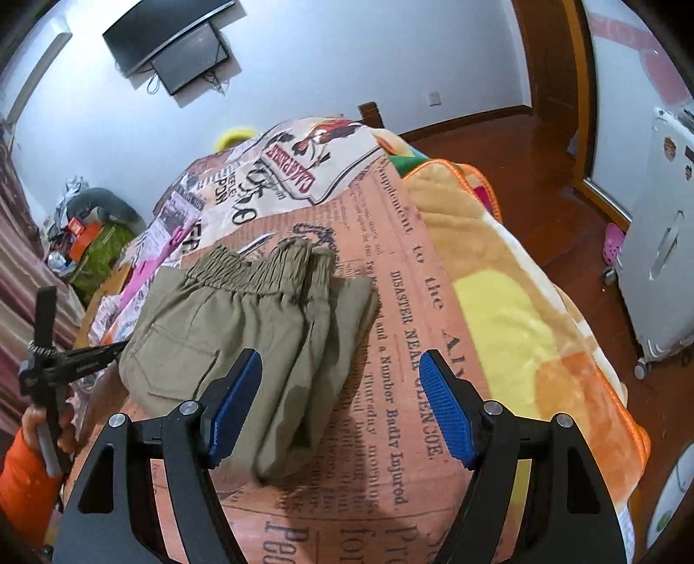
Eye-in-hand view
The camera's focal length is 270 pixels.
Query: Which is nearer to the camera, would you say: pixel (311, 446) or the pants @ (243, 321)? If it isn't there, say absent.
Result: Pixel (311, 446).
